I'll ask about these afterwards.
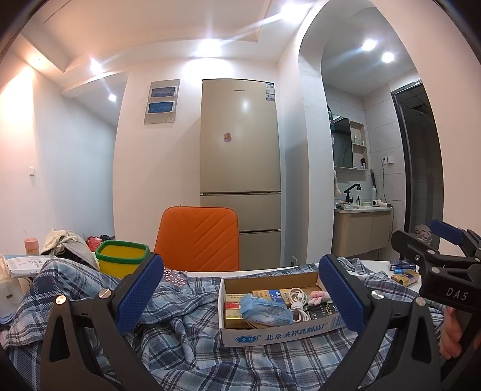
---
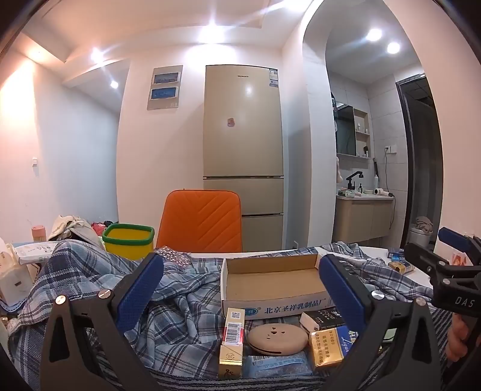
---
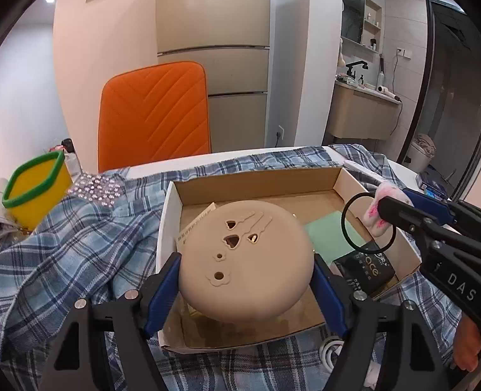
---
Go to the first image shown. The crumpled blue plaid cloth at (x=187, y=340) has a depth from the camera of 203 mm.
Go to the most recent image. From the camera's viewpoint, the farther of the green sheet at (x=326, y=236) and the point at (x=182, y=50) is the point at (x=182, y=50).
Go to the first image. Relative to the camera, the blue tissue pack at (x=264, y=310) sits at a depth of 234 mm.
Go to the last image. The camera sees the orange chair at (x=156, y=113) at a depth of 449 mm.
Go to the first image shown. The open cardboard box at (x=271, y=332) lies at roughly 211 mm from the camera.
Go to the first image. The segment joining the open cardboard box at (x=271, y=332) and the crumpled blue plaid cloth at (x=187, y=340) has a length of 121 mm.
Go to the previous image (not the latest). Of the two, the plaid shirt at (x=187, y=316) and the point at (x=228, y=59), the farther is the point at (x=228, y=59).
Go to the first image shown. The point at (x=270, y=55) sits 1521 mm from the camera.
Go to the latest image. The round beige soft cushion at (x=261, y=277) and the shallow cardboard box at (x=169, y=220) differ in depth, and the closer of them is the round beige soft cushion.
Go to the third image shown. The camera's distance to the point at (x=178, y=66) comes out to 396 mm.
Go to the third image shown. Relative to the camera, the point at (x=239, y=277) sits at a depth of 91 mm.
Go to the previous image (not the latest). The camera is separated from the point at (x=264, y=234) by 1217 mm.
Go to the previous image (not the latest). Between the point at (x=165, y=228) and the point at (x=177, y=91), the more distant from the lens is the point at (x=177, y=91).
